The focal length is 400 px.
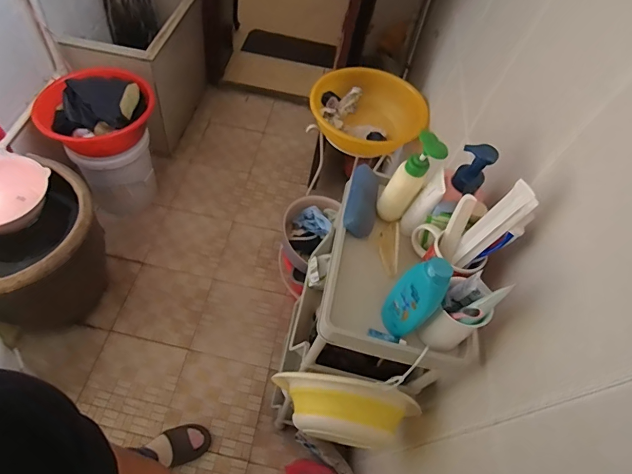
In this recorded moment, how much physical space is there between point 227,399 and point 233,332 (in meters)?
0.248

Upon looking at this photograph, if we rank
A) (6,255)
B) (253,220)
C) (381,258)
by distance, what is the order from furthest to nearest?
(253,220)
(6,255)
(381,258)

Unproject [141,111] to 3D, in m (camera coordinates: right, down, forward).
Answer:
(-0.632, -0.452, 1.368)

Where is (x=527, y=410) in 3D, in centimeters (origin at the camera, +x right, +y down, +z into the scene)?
(25.9, 21.5, 51.8)

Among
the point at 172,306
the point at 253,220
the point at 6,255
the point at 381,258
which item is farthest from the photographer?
the point at 253,220

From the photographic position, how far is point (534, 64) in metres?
0.697

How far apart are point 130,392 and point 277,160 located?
49.79 inches

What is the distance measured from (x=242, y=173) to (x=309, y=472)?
132.7 cm

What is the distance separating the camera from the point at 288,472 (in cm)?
123.0

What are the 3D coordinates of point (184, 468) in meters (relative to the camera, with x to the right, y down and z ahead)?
(-0.422, 0.737, 1.227)

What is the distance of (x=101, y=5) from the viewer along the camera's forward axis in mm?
1621

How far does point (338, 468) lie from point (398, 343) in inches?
28.87

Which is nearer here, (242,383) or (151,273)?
(242,383)

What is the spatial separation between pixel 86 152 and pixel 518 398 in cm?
148.7

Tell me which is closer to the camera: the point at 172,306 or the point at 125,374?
the point at 125,374

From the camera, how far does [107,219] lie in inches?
65.78

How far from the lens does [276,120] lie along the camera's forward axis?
2.208 meters

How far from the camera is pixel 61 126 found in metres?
1.329

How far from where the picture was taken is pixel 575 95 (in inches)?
22.43

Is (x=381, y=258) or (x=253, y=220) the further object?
(x=253, y=220)

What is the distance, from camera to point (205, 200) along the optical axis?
1.814 meters

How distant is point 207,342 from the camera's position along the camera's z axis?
144.7cm

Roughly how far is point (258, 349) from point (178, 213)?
730 mm
